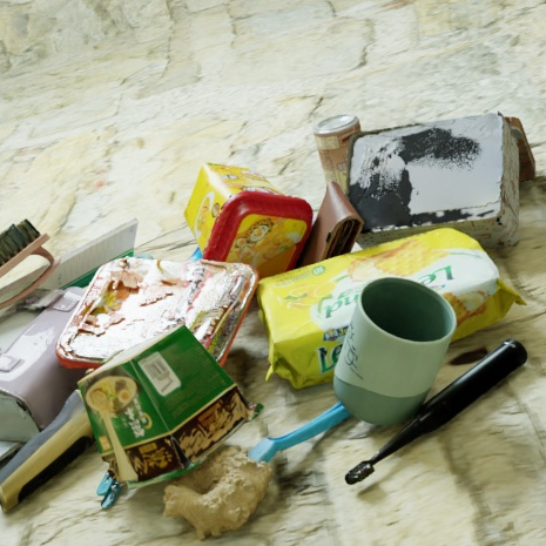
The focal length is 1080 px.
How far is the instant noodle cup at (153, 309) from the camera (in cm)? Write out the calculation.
Opposite edges: (72, 312), (246, 312)
Real span across the line of sight ≈ 17.9 cm
Span in the image = 246 − 72 = 174 px
Depth = focal length × real span / span in the image = 1080 × 17.9 / 174 = 111.1 cm
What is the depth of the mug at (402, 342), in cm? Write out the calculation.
Opposite edges: (417, 282), (365, 422)
Real span across the line of sight ≈ 12.8 cm
Span in the image = √((417 − 365)² + (422 − 282)²) = 149 px
Depth = focal length × real span / span in the image = 1080 × 12.8 / 149 = 92.8 cm
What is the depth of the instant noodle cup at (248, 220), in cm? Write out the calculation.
Opposite edges: (187, 202), (304, 246)
Real span across the line of sight ≈ 13.9 cm
Span in the image = √((304 − 187)² + (246 − 202)²) = 125 px
Depth = focal length × real span / span in the image = 1080 × 13.9 / 125 = 120.1 cm
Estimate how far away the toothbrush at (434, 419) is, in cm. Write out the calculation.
Opposite edges: (347, 482), (523, 346)
Real span across the line of sight ≈ 18.7 cm
Span in the image = √((523 − 347)² + (482 − 346)²) = 222 px
Depth = focal length × real span / span in the image = 1080 × 18.7 / 222 = 91.0 cm
